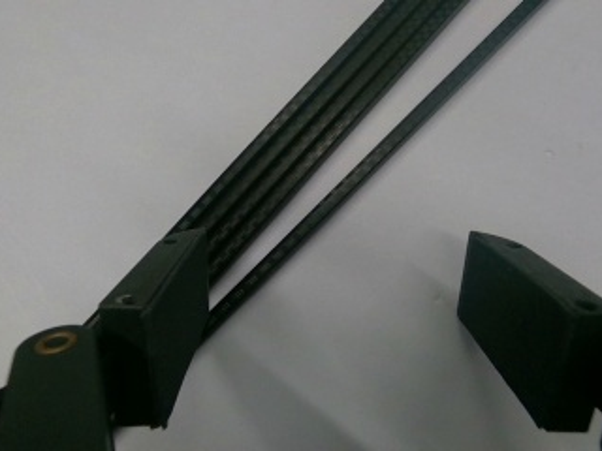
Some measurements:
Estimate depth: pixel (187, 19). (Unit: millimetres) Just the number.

157

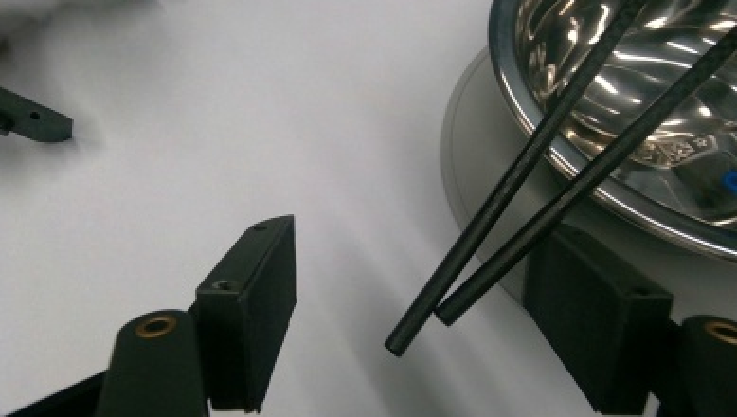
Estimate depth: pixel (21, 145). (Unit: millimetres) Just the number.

190

